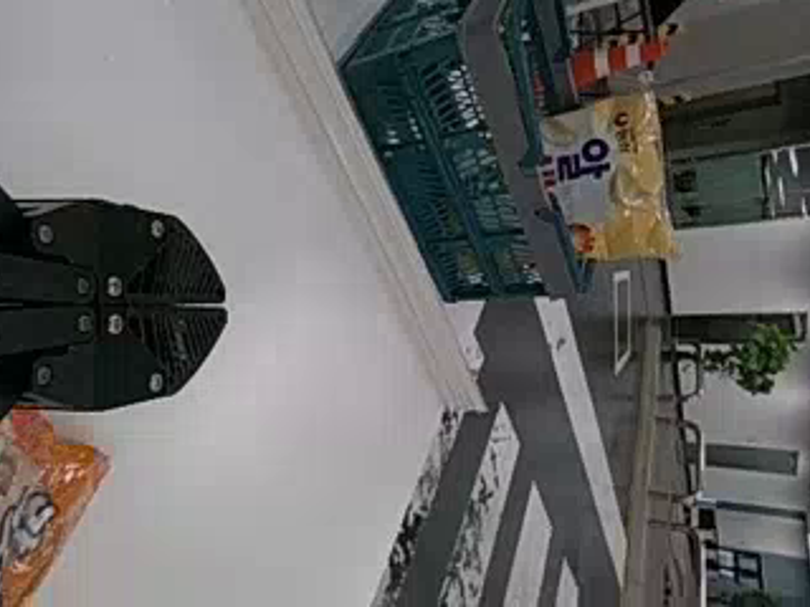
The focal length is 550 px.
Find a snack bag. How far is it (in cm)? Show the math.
Location: (601, 170)
Endpoints: (594, 106), (616, 258)
Size in the image = sqrt((616 - 594)^2 + (258 - 106)^2) = 154 px
Physical size: about 16.5 cm
Distance = focal length * physical size / size in the image = 550 * 16.5 / 154 = 58.9 cm
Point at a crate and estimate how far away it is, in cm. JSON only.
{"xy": [408, 77], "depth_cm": 44.6}
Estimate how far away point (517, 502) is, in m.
3.029
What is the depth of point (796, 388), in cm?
938.0
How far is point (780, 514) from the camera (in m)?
10.762
